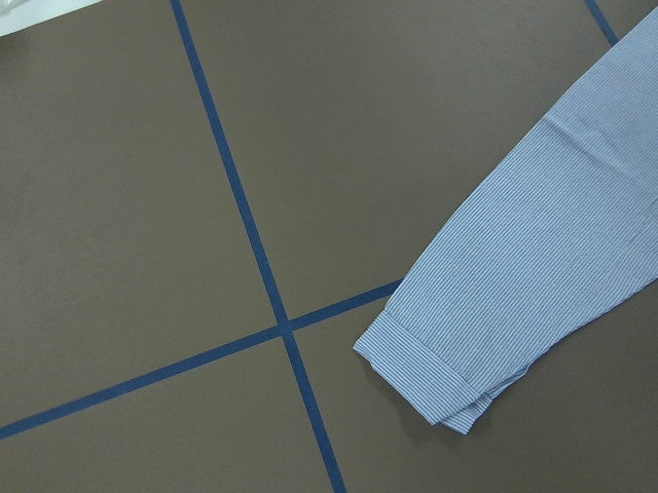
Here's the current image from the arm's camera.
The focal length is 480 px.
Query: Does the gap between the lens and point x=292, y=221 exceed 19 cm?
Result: yes
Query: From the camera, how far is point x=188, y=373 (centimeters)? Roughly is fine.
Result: 41 cm
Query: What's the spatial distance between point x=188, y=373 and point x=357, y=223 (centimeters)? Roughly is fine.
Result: 20 cm
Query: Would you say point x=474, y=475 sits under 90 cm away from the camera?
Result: yes
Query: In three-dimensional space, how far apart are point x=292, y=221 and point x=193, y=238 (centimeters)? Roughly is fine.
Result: 9 cm
